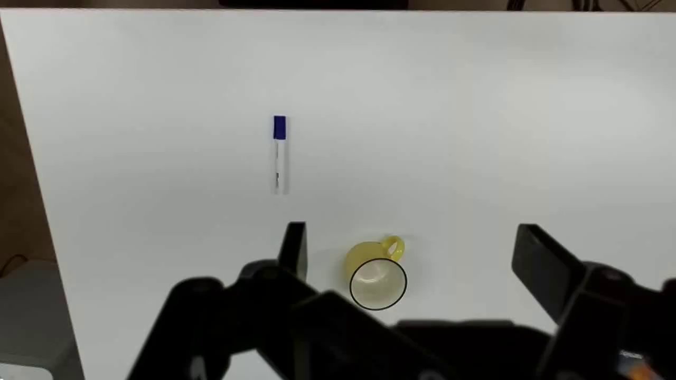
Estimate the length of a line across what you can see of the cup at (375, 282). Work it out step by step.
True size ≈ 11.6 cm
Opposite edges: (373, 242), (378, 309)
Apparent size = sqrt((378 - 373)^2 + (309 - 242)^2) = 67 px
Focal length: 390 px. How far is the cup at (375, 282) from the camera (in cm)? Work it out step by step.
Distance from the camera = focal length * true size / apparent size = 390 * 11.6 / 67 = 67.5 cm
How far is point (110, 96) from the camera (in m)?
0.582
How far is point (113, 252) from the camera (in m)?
0.647
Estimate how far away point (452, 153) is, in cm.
68.0
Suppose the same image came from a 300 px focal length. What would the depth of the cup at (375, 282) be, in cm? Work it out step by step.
Distance from the camera = focal length * true size / apparent size = 300 * 11.6 / 67 = 51.9 cm
